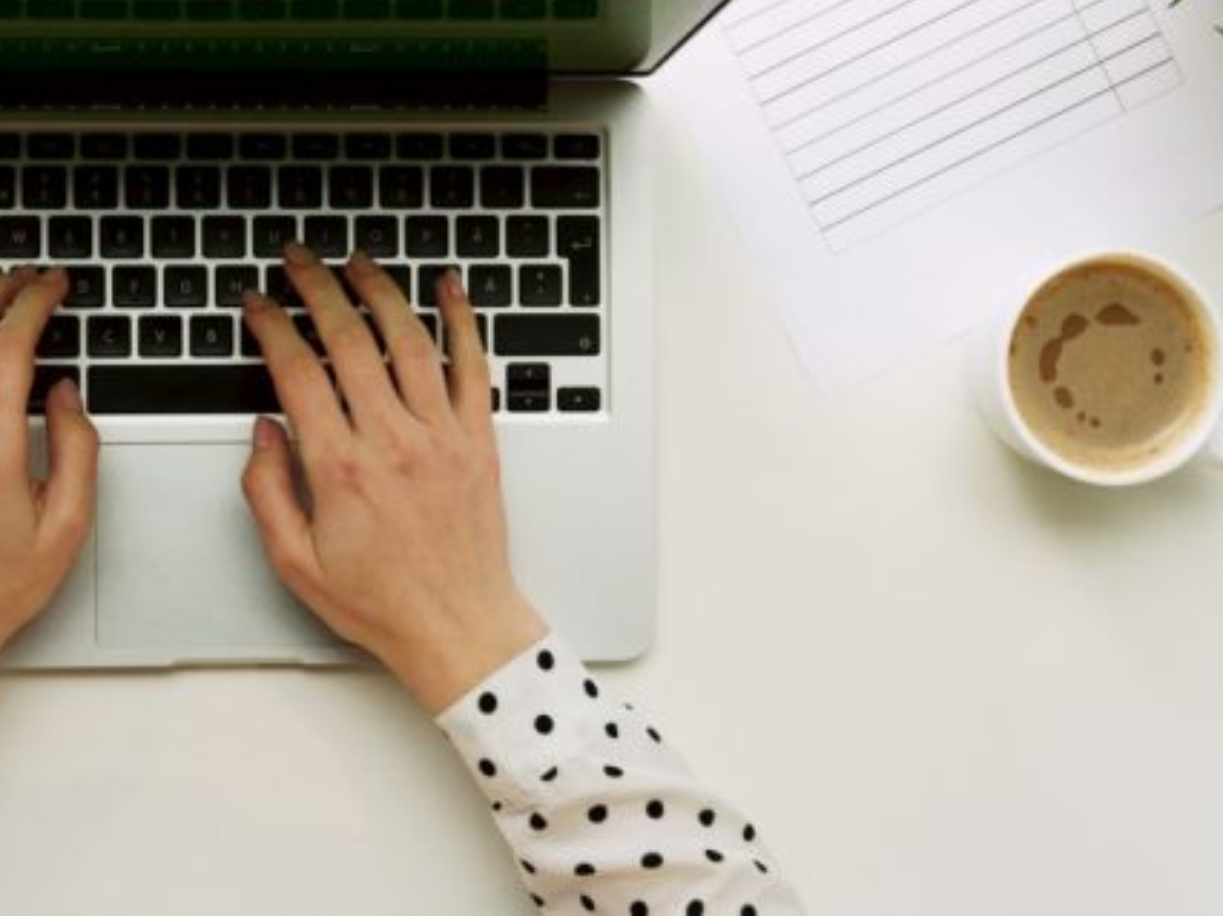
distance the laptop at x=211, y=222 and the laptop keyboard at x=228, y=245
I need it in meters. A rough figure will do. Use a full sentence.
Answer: The actual distance between the laptop at x=211, y=222 and the laptop keyboard at x=228, y=245 is close to 0.01 m.
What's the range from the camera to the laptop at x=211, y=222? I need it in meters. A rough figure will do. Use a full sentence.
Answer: The distance between the lens and the laptop at x=211, y=222 is 0.66 m.
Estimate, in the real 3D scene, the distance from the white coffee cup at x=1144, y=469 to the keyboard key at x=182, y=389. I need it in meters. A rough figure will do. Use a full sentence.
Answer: The white coffee cup at x=1144, y=469 and the keyboard key at x=182, y=389 sit about 0.36 m from each other.
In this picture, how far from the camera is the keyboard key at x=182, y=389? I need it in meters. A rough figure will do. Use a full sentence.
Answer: The distance between the lens and the keyboard key at x=182, y=389 is 0.66 m.
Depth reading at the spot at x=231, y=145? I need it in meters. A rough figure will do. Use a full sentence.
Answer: From where the picture was taken, the spot at x=231, y=145 is about 0.66 m away.
